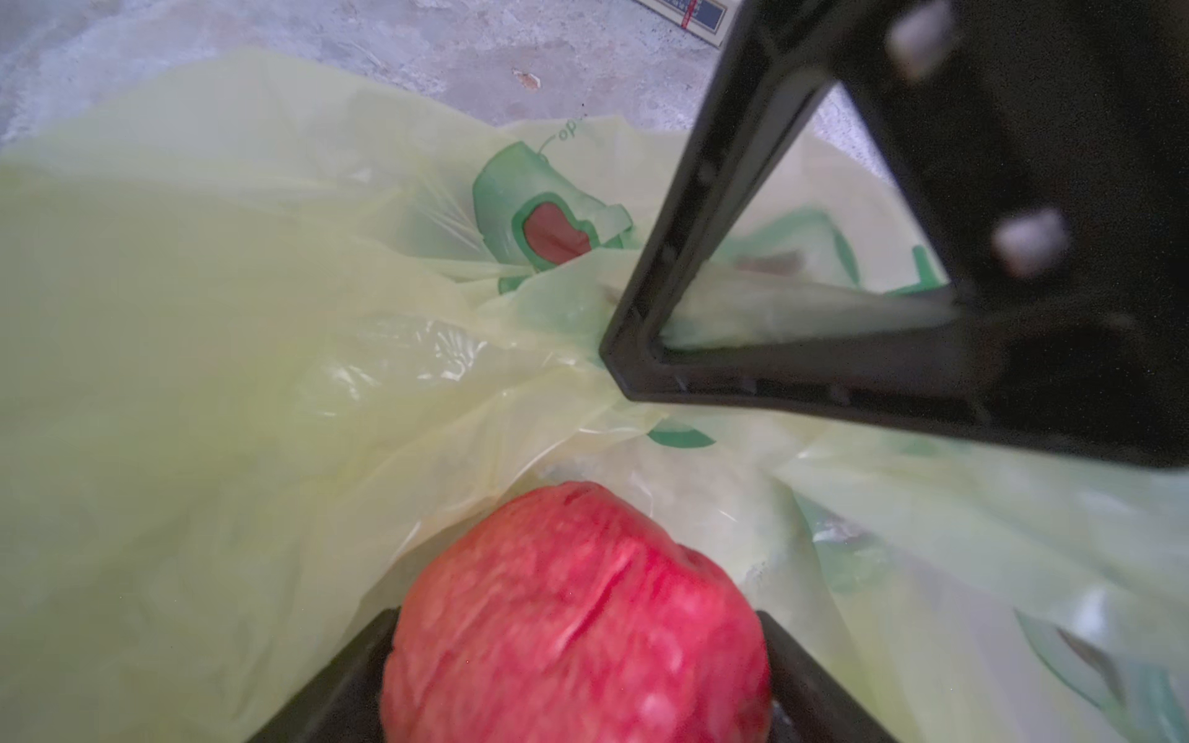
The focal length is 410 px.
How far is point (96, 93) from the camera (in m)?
0.127
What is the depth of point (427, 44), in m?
0.154
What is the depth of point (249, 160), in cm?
12.8
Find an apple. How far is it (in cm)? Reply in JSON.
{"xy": [579, 612], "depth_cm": 6.5}
